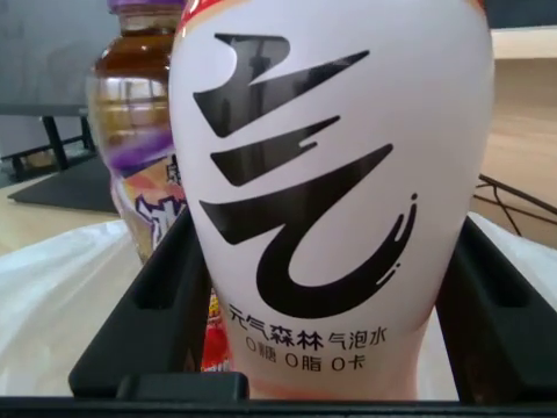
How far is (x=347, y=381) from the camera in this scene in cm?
9.2

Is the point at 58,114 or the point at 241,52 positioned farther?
the point at 58,114

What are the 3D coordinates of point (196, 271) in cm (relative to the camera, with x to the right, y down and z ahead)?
(-2.0, 1.5, 9.3)

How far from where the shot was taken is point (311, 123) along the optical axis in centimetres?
6.3

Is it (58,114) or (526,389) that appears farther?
(58,114)

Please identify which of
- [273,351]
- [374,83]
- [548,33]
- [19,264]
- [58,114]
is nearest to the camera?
[374,83]

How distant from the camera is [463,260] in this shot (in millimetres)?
90

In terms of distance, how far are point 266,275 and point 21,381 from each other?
0.599 ft

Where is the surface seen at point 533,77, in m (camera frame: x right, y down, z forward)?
(0.239, -0.124, 0.344)

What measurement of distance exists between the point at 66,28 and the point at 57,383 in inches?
18.21

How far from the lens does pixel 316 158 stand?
66mm

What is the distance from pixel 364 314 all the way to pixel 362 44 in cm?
5.4

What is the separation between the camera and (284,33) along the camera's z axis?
0.198 feet

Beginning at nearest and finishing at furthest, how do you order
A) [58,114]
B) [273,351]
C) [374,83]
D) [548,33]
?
[374,83] → [273,351] → [548,33] → [58,114]

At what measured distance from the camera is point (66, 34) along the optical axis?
0.495 meters

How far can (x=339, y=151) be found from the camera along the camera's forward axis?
65 millimetres

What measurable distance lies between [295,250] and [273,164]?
0.059 ft

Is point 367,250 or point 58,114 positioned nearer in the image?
point 367,250

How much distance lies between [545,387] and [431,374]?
0.393ft

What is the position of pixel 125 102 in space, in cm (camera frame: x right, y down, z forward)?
(-5.9, -4.1, 14.9)

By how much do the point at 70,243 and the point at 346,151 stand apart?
20.3 cm

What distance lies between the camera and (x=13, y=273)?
0.204 m

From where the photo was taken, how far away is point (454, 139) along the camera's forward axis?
0.067 metres
